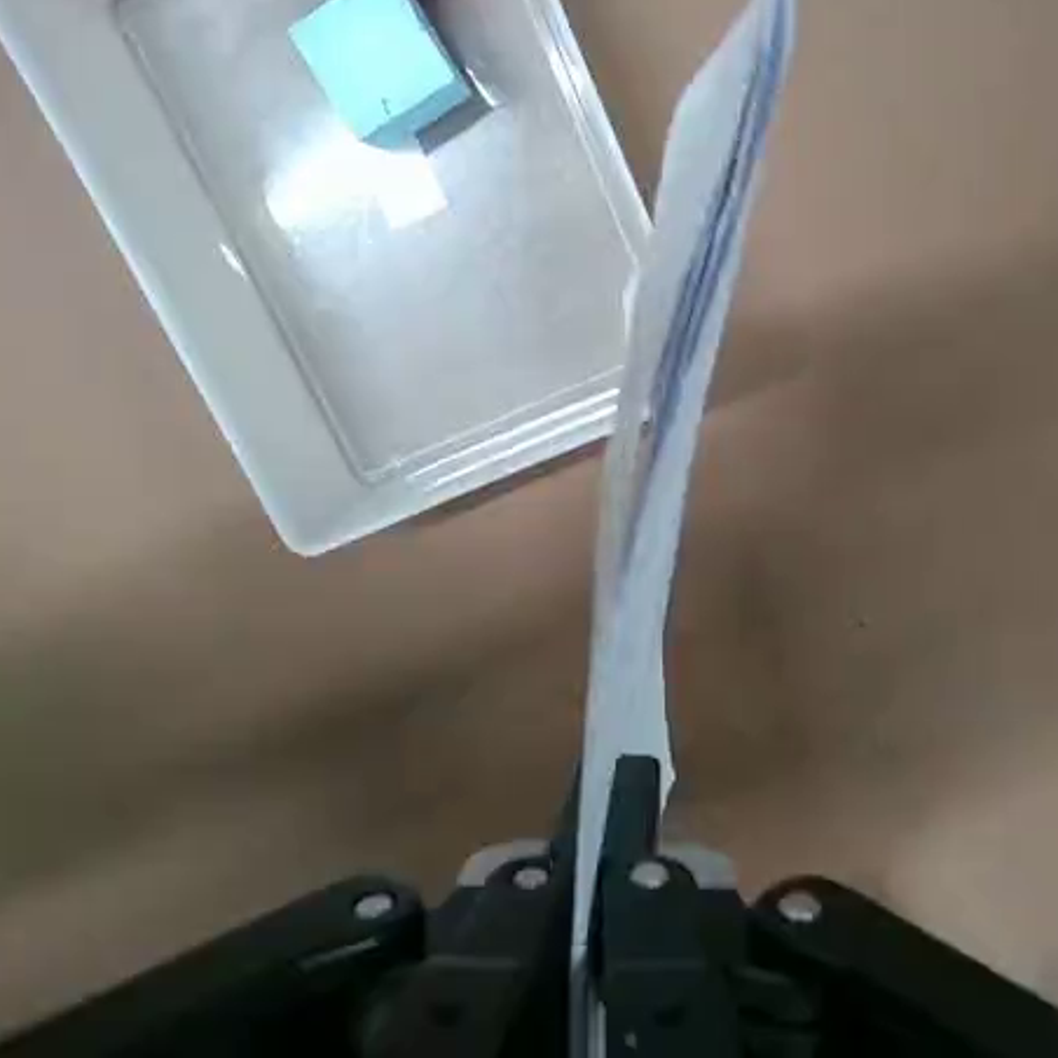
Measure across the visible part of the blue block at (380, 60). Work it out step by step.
Actual size ≈ 6.0 cm
Edge pixels: (328, 94), (431, 29)
Size in the image = sqrt((431 - 328)^2 + (94 - 29)^2) = 122 px
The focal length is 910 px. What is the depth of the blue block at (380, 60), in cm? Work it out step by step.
Depth = focal length * actual size / size in the image = 910 * 6.0 / 122 = 44.8 cm
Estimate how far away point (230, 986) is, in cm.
8.9
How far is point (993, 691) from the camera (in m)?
0.623
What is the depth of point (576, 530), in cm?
58.2
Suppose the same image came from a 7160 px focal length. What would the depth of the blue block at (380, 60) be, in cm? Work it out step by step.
Depth = focal length * actual size / size in the image = 7160 * 6.0 / 122 = 352.1 cm
